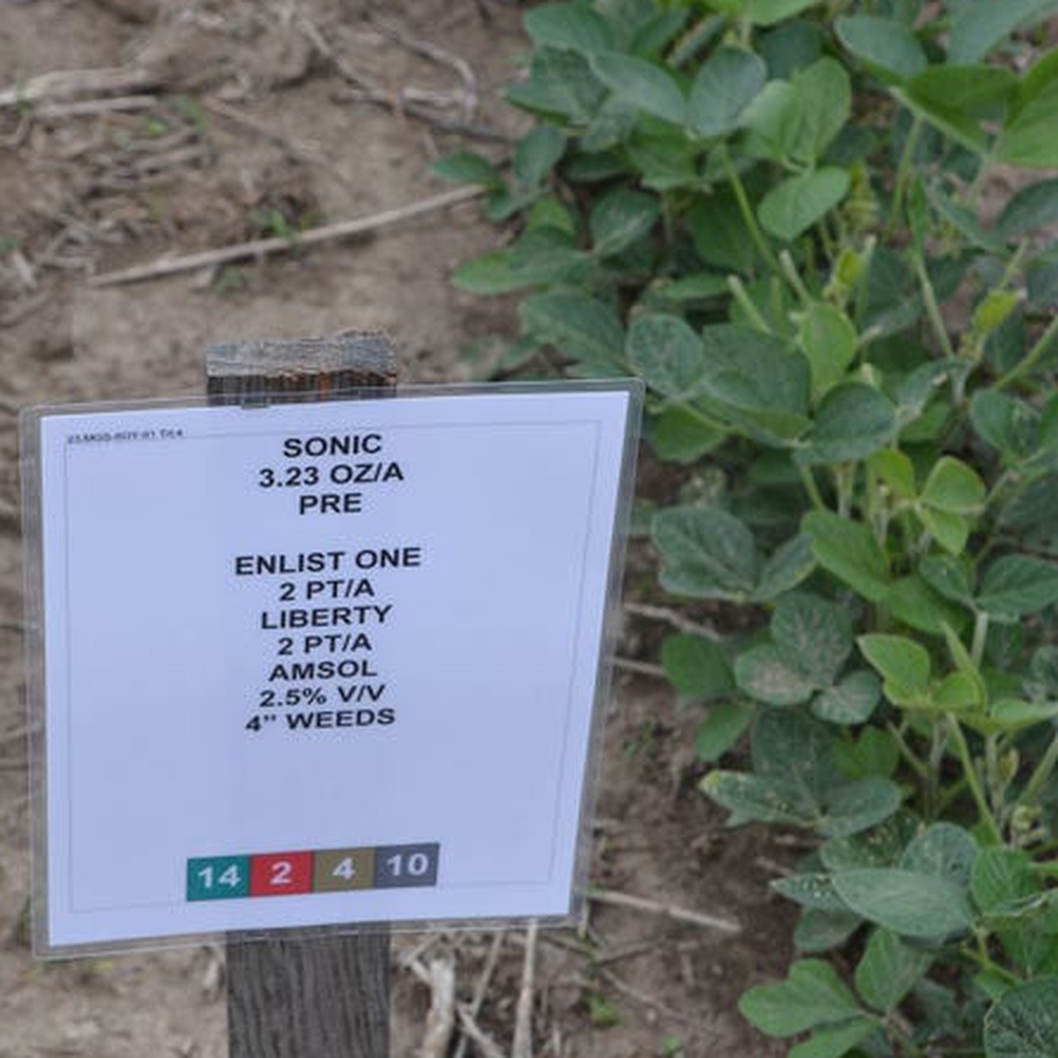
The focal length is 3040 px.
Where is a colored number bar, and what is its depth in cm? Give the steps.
Location: (311, 871)
Endpoints: (188, 881), (440, 862)
Apparent span = sqrt((440 - 188)**2 + (881 - 862)**2) = 253 px
True span ~ 10.5 cm
Depth = focal length * true span / apparent span = 3040 * 10.5 / 253 = 126.2 cm
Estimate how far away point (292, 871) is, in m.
1.260
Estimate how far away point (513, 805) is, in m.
1.262
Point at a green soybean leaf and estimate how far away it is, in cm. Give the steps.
Location: (907, 902)
Endpoints: (833, 883), (971, 919)
Apparent span = sqrt((971 - 833)**2 + (919 - 883)**2) = 143 px
True span ~ 6.0 cm
Depth = focal length * true span / apparent span = 3040 * 6.0 / 143 = 127.6 cm
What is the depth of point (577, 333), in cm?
168.0
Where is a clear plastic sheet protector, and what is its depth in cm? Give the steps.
Location: (321, 658)
Endpoints: (32, 800), (629, 501)
Apparent span = sqrt((629 - 32)**2 + (800 - 501)**2) = 668 px
True span ~ 26.6 cm
Depth = focal length * true span / apparent span = 3040 * 26.6 / 668 = 121.1 cm
